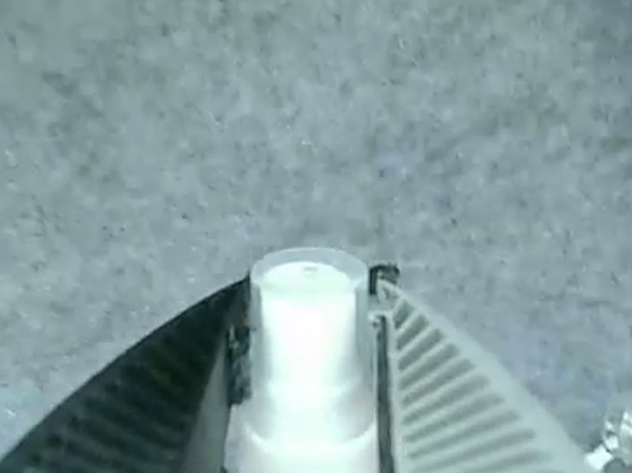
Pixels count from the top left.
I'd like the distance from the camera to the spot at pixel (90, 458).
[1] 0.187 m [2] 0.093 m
[2]
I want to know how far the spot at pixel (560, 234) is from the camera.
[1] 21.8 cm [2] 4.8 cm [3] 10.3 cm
[1]
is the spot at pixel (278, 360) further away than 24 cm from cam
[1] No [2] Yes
[1]
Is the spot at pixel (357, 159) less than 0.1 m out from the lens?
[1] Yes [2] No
[2]
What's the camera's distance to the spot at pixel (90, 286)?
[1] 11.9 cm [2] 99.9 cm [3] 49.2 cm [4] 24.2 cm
[4]
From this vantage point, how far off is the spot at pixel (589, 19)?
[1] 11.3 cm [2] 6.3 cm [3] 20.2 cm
[3]
